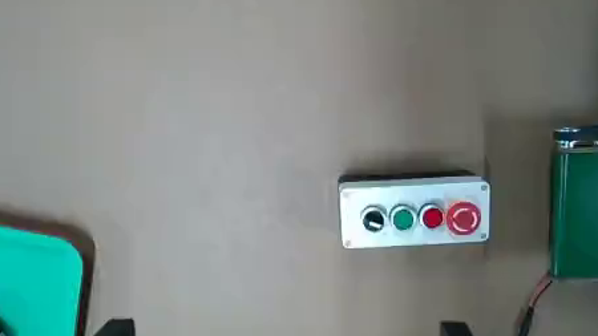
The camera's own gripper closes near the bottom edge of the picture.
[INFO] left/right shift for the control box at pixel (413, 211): Right: 10.9 centimetres.
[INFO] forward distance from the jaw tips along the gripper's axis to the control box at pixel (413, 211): 42.7 centimetres.
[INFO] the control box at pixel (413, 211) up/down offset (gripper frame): Down: 5.9 centimetres.
